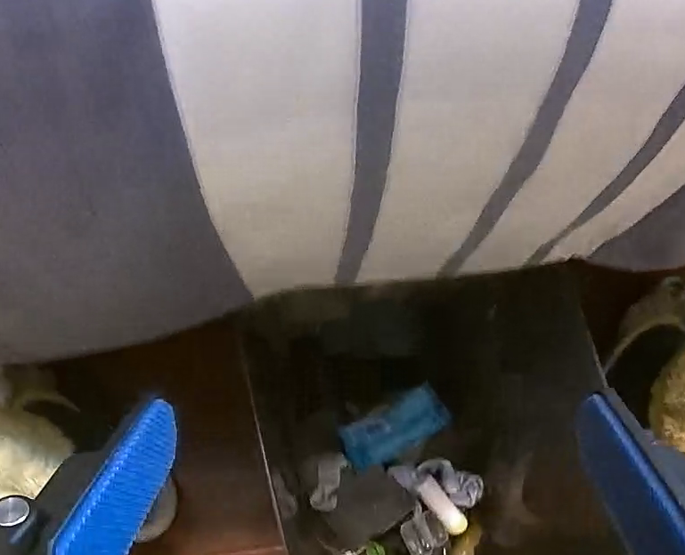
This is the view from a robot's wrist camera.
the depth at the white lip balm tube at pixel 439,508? 43.5cm.
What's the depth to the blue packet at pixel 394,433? 44.9cm.
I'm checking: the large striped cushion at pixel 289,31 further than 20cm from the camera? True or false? False.
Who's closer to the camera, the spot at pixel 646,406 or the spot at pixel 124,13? The spot at pixel 124,13.
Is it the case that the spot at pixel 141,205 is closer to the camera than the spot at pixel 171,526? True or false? True.
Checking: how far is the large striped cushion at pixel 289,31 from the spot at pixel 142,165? 5.2cm.
